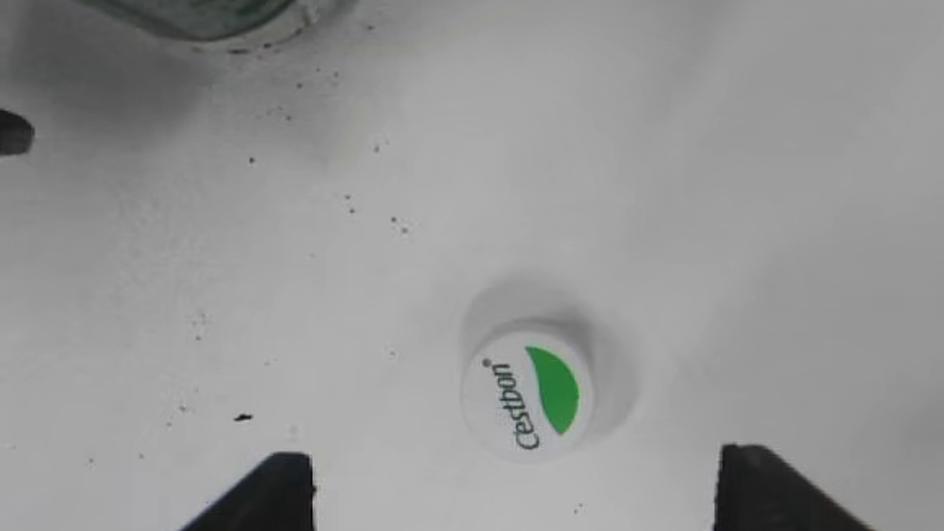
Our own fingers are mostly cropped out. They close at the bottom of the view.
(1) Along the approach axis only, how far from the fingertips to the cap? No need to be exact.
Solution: Roughly 6 cm.
